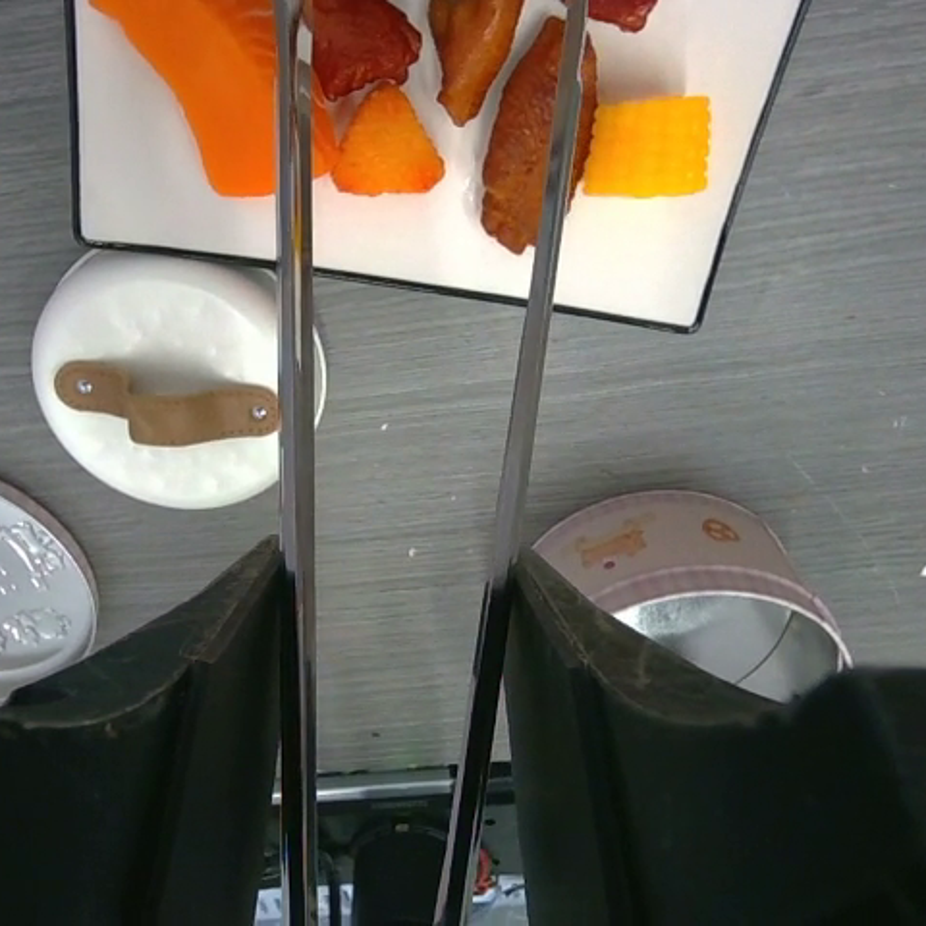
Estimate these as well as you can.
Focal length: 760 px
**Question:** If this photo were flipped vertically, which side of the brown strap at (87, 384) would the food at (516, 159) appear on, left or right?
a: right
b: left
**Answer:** a

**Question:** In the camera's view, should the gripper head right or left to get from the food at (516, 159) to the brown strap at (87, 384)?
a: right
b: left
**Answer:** b

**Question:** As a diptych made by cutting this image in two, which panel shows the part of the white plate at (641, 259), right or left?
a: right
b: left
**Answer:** a

